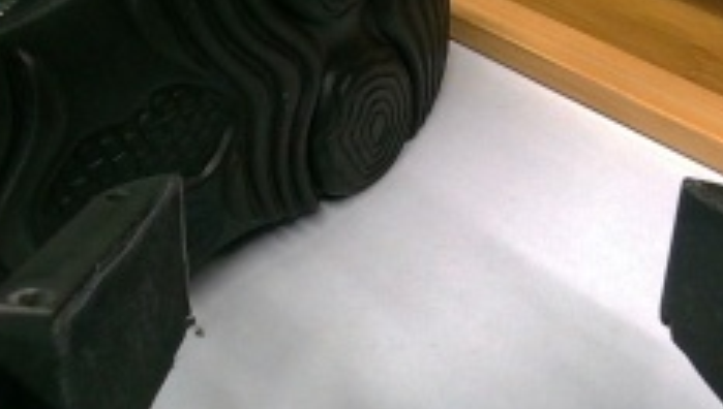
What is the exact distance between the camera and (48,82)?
0.11m

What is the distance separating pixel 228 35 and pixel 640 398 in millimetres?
113

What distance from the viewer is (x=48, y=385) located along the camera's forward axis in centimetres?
6.3

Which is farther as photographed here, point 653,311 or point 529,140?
point 529,140

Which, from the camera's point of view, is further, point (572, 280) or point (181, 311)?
point (572, 280)

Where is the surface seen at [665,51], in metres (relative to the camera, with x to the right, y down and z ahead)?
(0.097, -0.049, 0.213)

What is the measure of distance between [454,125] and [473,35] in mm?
38

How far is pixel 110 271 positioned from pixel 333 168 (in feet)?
0.32

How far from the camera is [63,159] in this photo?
11.7 centimetres

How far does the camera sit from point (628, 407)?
0.14 meters

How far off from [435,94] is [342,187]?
48 mm

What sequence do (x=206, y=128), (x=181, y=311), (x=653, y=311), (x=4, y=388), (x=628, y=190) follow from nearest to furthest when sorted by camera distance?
(x=4, y=388), (x=181, y=311), (x=206, y=128), (x=653, y=311), (x=628, y=190)

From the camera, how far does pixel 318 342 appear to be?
0.15m

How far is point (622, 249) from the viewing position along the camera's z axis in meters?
0.17

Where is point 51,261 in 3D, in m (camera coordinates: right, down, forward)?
(-0.032, 0.006, 0.070)

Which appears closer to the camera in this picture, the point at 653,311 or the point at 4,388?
the point at 4,388

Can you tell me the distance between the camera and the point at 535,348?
151 mm

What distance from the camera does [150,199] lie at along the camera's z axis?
8.4 centimetres

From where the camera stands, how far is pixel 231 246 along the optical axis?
167 millimetres

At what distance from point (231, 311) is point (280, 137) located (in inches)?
1.64

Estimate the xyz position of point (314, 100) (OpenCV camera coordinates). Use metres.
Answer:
(-0.010, -0.023, 0.149)

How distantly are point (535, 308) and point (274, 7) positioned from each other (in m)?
0.09

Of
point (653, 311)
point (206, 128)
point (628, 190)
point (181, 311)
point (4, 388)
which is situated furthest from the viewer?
point (628, 190)
